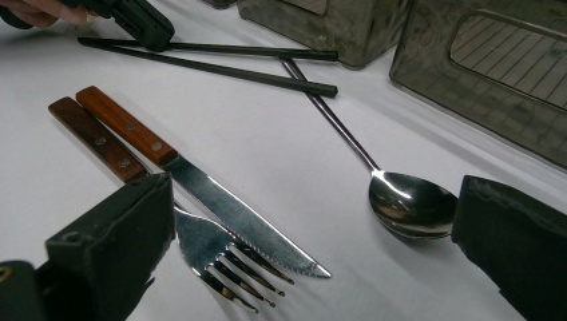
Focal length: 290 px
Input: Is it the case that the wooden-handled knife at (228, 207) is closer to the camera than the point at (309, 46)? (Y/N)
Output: Y
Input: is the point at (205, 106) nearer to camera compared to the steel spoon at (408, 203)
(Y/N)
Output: N
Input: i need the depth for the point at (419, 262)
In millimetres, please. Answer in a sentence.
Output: The depth of the point at (419, 262) is 129 millimetres.
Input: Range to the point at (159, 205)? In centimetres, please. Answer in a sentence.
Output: Along the camera's viewing axis, the point at (159, 205) is 7.3 centimetres out.
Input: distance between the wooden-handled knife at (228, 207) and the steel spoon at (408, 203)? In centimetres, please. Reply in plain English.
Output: Straight-line distance, the wooden-handled knife at (228, 207) to the steel spoon at (408, 203): 8.9 centimetres.
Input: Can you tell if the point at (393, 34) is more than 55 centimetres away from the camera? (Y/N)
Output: N
